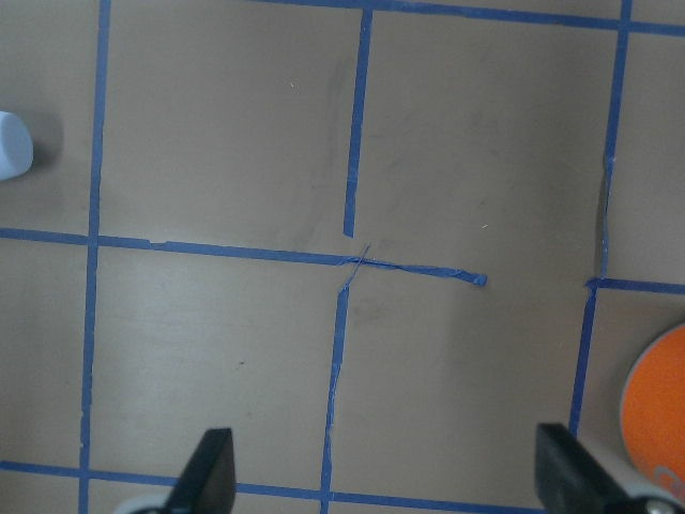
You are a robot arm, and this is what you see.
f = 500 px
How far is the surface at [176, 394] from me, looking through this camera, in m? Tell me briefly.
Estimated at 0.493 meters.
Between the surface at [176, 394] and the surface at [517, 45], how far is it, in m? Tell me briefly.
Around 0.465 meters.
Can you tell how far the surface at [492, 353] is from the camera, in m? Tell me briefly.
Somewhere near 0.483 meters.
